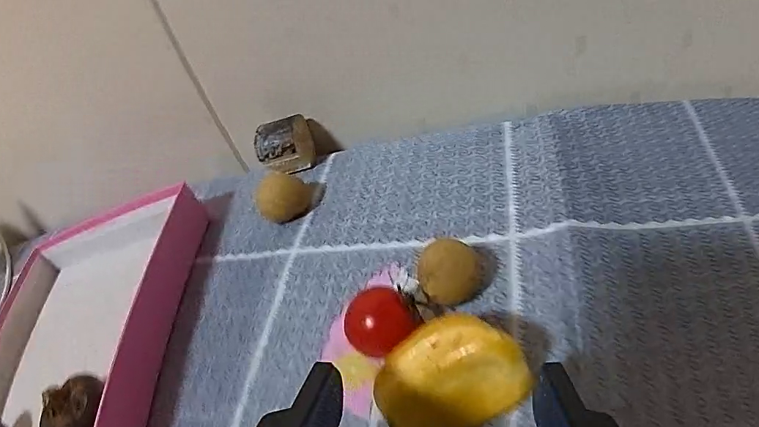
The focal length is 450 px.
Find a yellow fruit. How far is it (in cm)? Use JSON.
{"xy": [456, 373], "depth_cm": 12.6}
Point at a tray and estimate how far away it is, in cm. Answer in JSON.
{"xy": [94, 296], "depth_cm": 23.7}
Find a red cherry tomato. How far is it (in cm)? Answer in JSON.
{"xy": [379, 316], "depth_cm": 15.0}
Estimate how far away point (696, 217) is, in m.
0.169
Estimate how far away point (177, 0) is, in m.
0.200
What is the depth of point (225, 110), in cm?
25.8
